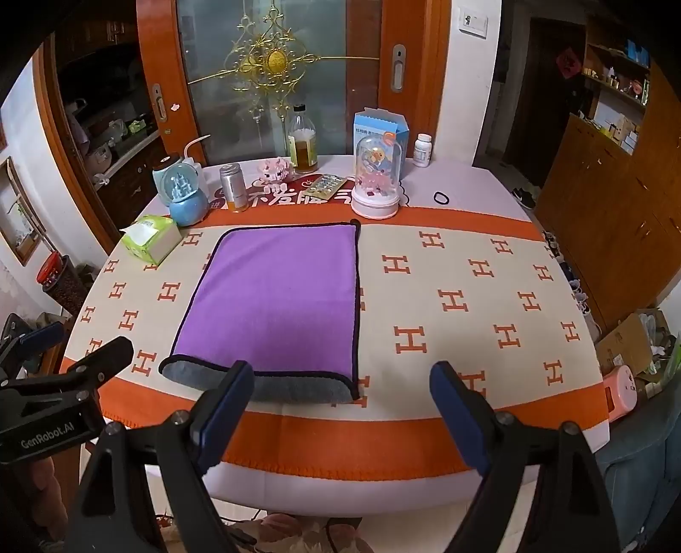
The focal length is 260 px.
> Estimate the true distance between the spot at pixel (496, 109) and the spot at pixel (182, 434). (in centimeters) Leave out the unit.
378.9
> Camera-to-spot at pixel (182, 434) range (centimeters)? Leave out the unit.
6.8
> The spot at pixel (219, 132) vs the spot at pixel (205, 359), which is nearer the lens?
spot at pixel (205, 359)
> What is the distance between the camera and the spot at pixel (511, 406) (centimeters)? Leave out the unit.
29.7
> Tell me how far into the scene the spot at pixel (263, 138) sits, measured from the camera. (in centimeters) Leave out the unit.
76.0
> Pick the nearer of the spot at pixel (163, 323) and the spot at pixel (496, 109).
spot at pixel (163, 323)
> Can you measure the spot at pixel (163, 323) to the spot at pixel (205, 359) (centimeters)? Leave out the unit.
12.8
